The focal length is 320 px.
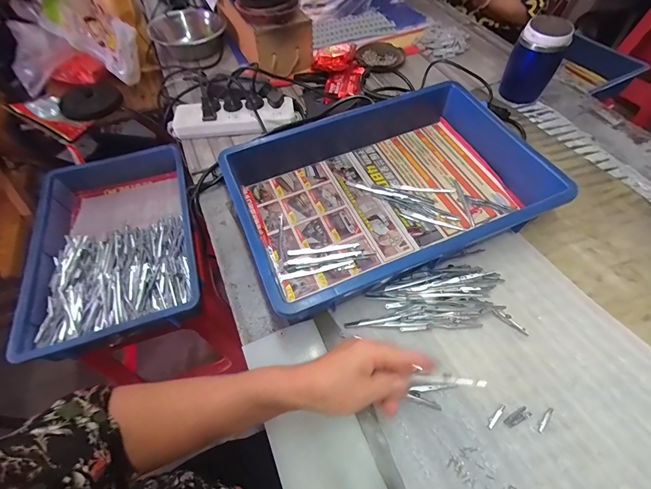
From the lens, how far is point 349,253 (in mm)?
463

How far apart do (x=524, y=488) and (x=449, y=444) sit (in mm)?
76

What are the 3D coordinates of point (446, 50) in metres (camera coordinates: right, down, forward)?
(0.302, -0.484, 0.794)

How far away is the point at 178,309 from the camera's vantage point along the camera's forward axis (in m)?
0.538

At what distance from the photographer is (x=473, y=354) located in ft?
1.291

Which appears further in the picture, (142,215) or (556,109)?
(142,215)

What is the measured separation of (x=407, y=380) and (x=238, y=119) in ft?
1.849

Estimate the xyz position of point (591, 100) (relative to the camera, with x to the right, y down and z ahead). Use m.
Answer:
(0.563, -0.303, 0.672)

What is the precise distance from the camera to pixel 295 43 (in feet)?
2.340

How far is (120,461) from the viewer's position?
0.264m

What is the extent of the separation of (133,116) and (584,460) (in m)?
1.182

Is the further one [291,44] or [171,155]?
[171,155]

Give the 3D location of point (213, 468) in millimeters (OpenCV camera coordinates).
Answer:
(-149, 296, 421)

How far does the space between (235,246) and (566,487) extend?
18.98 inches

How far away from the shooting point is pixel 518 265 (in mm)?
454

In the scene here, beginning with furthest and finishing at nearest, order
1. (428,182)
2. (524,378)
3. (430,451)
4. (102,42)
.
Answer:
(102,42) → (428,182) → (524,378) → (430,451)

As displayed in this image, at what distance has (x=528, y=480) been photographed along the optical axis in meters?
0.322

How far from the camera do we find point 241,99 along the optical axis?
64.8 centimetres

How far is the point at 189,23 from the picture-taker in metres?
0.862

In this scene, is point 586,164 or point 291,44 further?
point 291,44

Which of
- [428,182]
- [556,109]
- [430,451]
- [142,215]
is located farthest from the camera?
[142,215]

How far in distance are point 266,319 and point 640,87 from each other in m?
2.356
